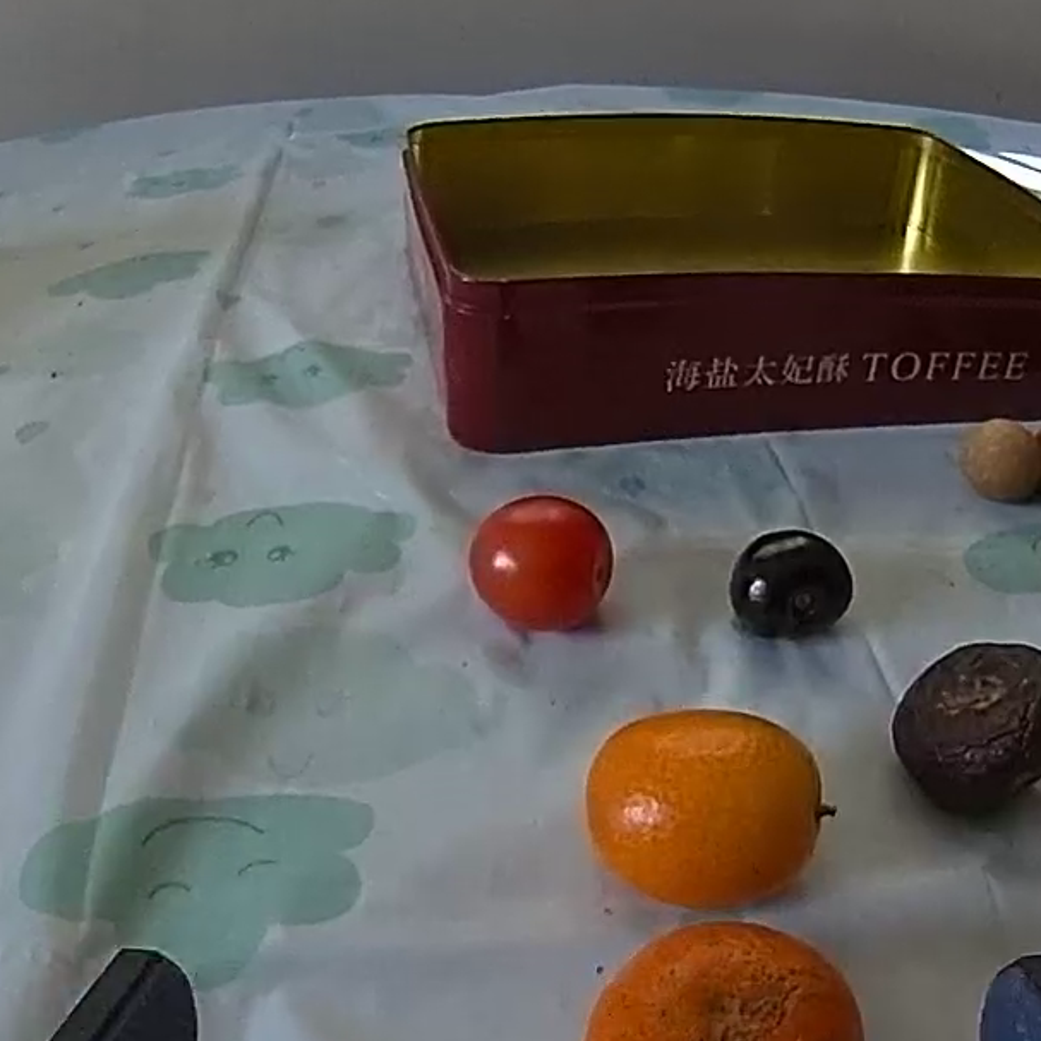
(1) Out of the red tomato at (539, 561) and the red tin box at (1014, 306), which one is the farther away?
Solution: The red tin box is the more distant one.
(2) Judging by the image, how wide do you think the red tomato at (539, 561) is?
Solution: About 3.1 cm.
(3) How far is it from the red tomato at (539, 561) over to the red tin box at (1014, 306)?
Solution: About 18.1 cm, straight-line.
